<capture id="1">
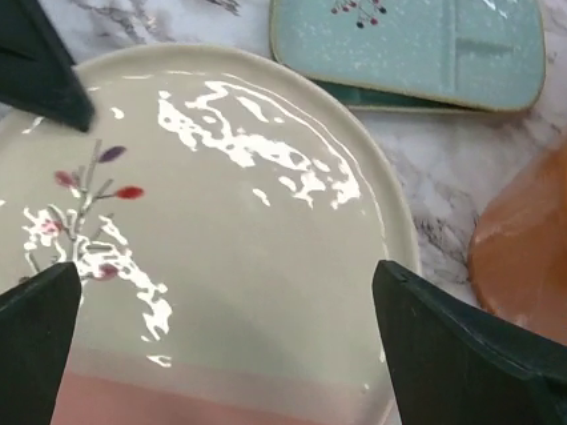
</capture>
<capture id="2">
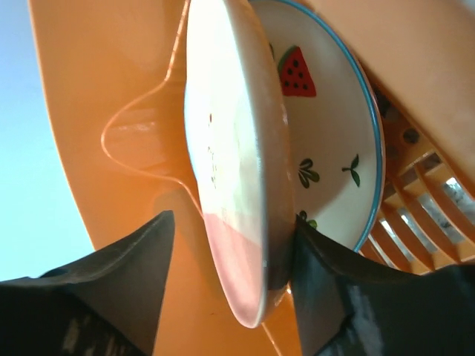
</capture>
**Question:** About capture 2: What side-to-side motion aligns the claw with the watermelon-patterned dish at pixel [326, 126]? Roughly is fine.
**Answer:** Right by 6cm.

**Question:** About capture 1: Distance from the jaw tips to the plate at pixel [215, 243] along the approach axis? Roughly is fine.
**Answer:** About 6cm.

